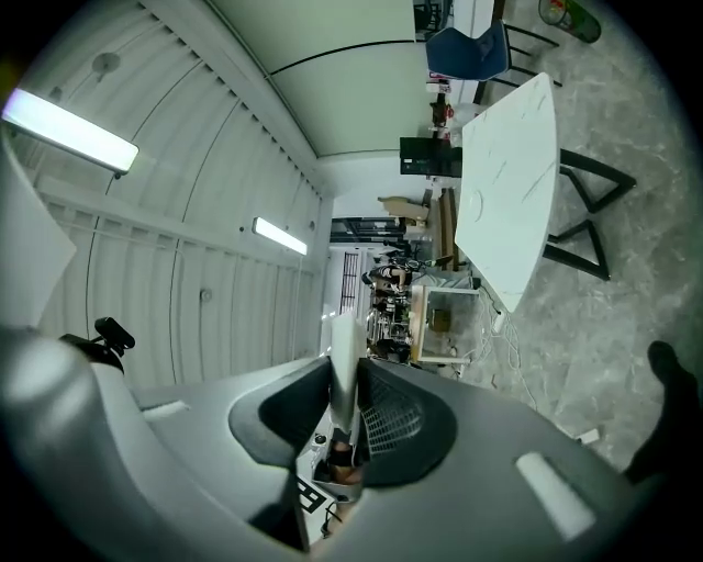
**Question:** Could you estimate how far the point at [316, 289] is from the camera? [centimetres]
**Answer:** 402.0 cm

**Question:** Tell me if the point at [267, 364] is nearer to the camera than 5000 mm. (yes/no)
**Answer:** yes

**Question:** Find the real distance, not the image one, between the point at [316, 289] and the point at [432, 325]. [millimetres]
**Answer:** 2752 mm

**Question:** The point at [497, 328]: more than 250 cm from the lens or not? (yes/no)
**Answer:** no

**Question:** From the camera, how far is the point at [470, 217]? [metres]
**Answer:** 0.777 m

